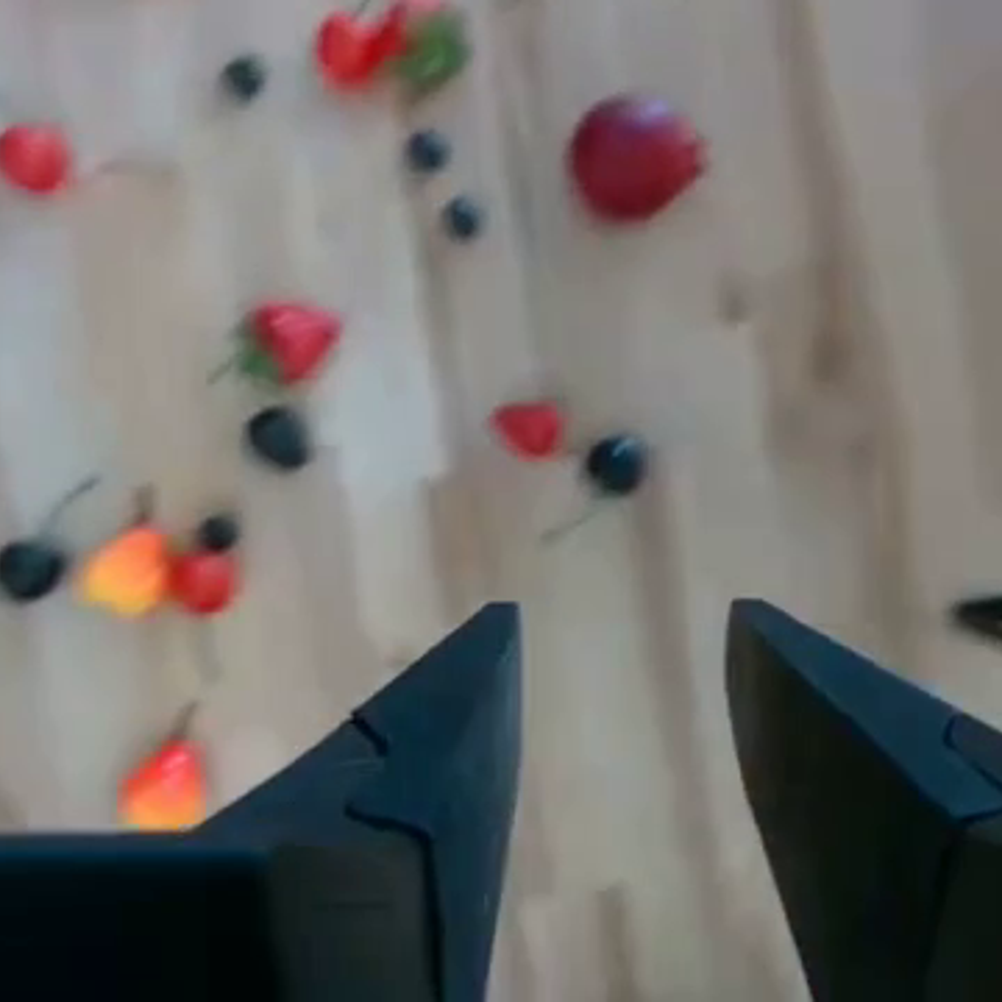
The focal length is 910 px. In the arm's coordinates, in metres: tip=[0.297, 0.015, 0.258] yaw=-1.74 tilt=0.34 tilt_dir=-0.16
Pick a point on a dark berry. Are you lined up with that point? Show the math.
Dark berry: at (274, 430)
Where the gripper would land: (583, 531)
Gap right in the picture ≈ -0.123 m
Gap up in the picture ≈ 0.041 m
Picture right, in the arm's axes = (cos(yaw), sin(yaw)) = (cos(-1.74), sin(-1.74)) = (-0.168, -0.986)
Picture up, in the arm's axes = (-sin(yaw), cos(yaw)) = (0.986, -0.168)
Move = gap right · picture right + gap up · picture up = -0.123 · (-0.168, -0.986) + 0.041 · (0.986, -0.168) = (0.061, 0.114) m
Target = tip + move = (0.297, 0.015) + (0.061, 0.114) = (0.358, 0.129) m
Length of the move = √(0.061² + 0.114²) = 0.129 m
Lined up (within 0.02 m)? 0.129 ≥ 0.02, so no
